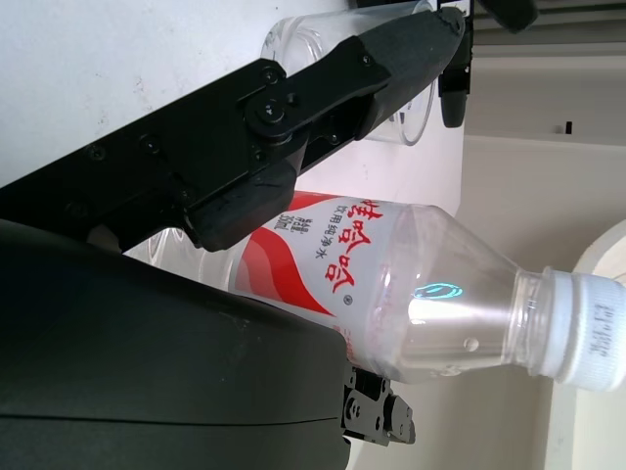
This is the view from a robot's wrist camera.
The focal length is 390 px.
What is the depth value of the point at (488, 434)?
=> 66.5 centimetres
If I'm looking through this camera, how far away is the point at (523, 108)?
=> 84.1 centimetres
How far away does the point at (512, 422) sit from the point where this was shot?
=> 67.4 centimetres
